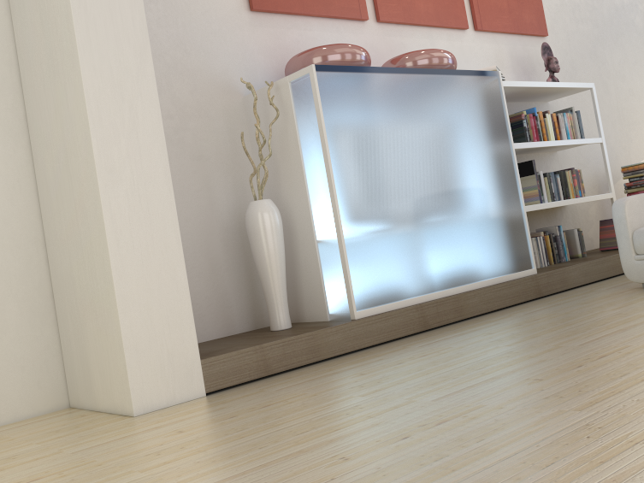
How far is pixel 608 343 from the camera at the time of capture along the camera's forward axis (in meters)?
3.08

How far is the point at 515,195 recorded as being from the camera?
5.08 metres

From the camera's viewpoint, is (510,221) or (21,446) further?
(510,221)

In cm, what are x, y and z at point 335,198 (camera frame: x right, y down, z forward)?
(7, -23, 407)

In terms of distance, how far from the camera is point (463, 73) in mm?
4881

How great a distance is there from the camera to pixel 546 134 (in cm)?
593

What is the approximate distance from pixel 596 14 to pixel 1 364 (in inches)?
249

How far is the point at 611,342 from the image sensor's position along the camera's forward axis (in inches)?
122

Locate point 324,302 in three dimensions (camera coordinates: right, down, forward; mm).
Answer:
(14, 337, 4233)

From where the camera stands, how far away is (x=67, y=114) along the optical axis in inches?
132

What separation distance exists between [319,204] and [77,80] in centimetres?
149

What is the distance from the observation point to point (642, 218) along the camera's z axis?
4.72m

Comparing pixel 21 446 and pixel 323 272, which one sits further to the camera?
pixel 323 272

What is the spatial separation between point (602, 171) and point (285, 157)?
3.95 metres

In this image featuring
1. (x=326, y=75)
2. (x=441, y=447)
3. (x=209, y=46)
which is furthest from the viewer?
(x=209, y=46)

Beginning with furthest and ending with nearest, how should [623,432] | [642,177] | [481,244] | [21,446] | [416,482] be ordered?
[642,177] → [481,244] → [21,446] → [623,432] → [416,482]

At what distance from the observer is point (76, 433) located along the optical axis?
9.93 ft

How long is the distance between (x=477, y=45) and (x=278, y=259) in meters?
3.01

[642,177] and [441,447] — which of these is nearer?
[441,447]

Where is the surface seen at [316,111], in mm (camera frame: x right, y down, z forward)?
(-28, -705, 4088)

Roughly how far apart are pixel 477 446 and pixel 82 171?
7.03 feet

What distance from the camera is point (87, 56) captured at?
127 inches

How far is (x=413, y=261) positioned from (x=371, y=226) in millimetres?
366
